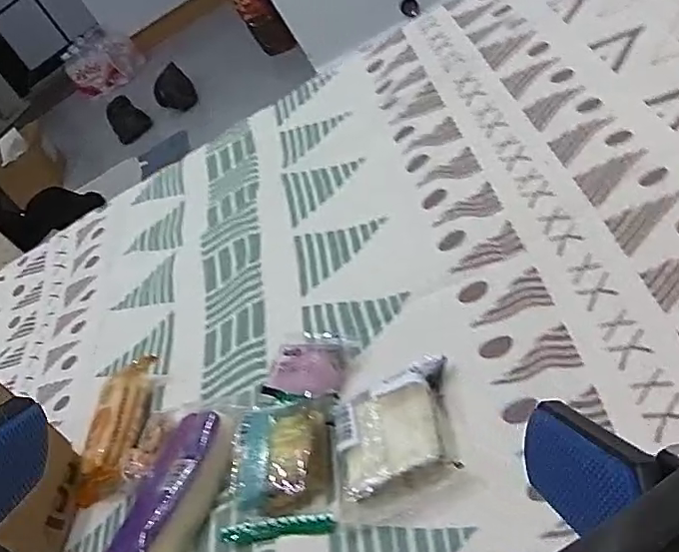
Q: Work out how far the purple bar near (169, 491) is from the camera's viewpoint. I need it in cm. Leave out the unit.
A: 38.8
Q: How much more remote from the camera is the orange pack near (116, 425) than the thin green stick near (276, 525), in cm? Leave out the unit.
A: 10.2
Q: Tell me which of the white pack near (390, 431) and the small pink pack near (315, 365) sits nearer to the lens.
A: white pack
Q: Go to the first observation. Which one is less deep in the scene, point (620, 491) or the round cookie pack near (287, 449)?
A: point (620, 491)
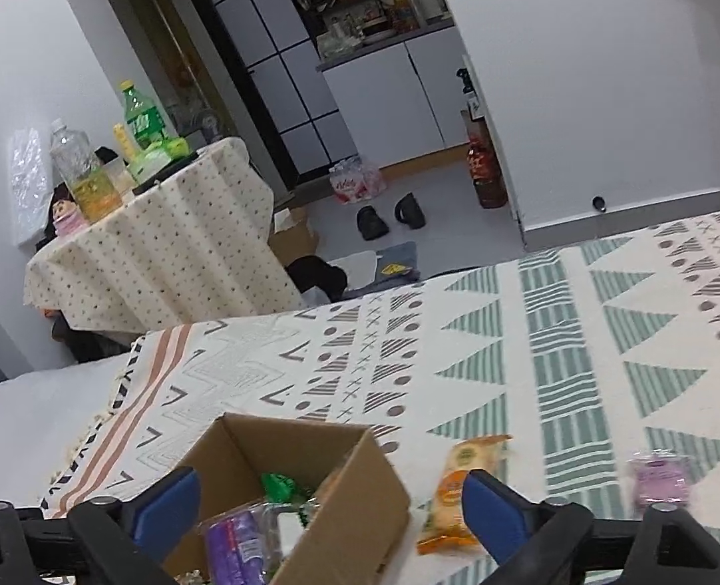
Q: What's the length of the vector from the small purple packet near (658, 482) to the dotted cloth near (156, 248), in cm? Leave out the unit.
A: 88.4
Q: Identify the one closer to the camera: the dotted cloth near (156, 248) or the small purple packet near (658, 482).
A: small purple packet
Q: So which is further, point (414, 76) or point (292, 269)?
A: point (414, 76)
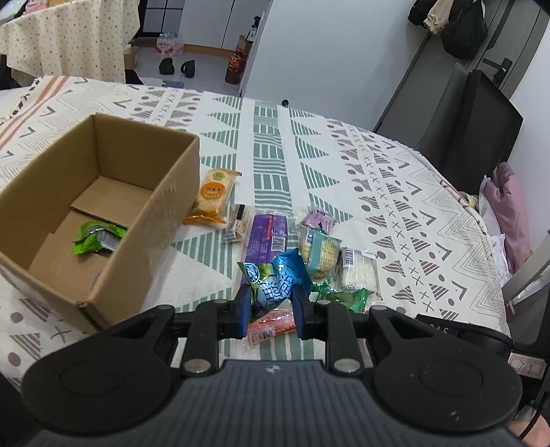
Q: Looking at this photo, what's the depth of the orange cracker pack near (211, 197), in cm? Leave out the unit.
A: 30.5
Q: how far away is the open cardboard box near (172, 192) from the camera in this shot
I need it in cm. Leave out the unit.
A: 21.0
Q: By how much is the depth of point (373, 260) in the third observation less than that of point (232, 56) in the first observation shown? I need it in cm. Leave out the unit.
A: 194.7
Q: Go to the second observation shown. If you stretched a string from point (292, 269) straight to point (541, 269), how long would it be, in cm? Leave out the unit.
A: 133.0
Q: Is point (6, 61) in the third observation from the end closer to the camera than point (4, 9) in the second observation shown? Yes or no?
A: No.
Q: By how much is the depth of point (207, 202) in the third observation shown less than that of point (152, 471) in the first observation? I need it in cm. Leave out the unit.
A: 11.6
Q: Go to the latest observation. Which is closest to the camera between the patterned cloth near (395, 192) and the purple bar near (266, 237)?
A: purple bar
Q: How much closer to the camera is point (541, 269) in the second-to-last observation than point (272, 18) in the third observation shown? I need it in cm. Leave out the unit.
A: 45.5
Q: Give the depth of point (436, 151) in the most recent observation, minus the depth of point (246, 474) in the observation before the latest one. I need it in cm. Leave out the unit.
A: 25.0
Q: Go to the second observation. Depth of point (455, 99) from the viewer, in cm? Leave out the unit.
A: 251.4
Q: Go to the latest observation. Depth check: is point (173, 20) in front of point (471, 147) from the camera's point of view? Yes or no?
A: No.
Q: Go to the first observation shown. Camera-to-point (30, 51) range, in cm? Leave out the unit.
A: 327.2
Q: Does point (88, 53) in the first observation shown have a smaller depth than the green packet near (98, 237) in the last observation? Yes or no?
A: No.
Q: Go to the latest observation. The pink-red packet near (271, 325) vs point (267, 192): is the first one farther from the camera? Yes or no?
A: No.
